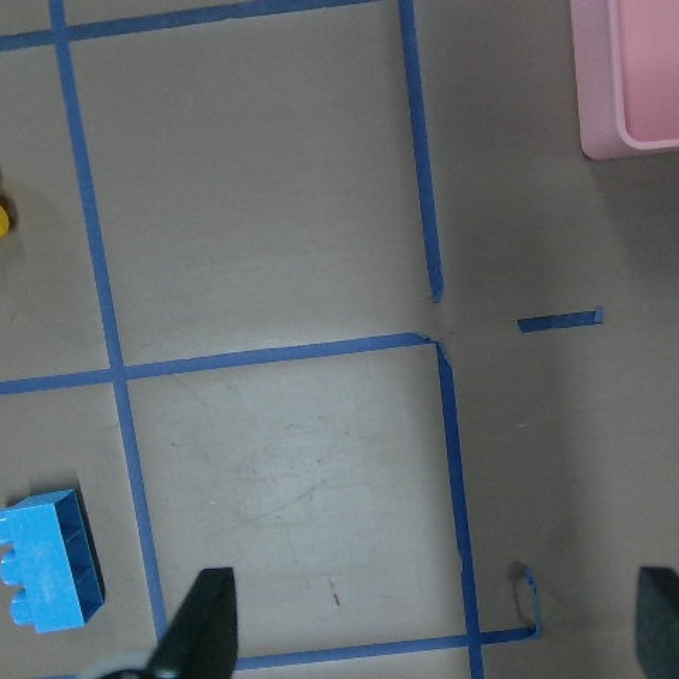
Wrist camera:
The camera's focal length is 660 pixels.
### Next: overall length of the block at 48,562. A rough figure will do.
approximately 10 centimeters

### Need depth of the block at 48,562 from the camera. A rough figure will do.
approximately 47 centimeters

